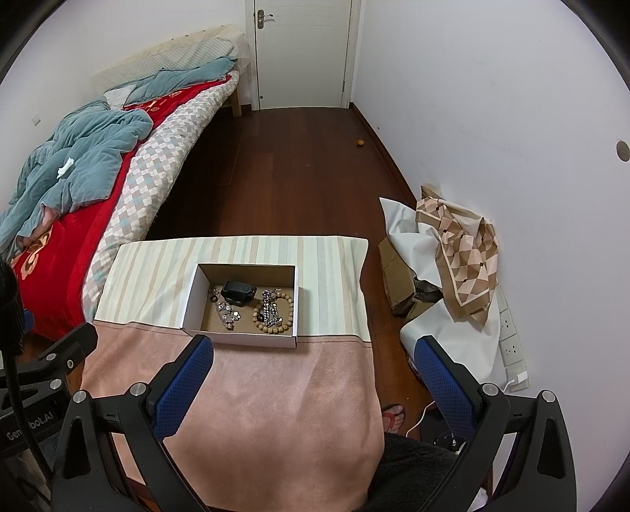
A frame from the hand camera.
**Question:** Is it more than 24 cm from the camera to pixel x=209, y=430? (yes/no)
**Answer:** yes

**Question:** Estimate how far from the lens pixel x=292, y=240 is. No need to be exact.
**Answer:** around 51 cm

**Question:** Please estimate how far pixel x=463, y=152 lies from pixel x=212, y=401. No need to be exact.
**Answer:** around 104 cm

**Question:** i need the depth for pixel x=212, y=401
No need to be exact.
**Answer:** around 33 cm

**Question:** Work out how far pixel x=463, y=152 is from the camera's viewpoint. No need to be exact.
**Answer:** around 70 cm

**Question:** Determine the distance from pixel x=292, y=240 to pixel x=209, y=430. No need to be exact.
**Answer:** around 40 cm

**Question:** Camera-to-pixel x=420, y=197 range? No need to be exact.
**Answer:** around 110 cm

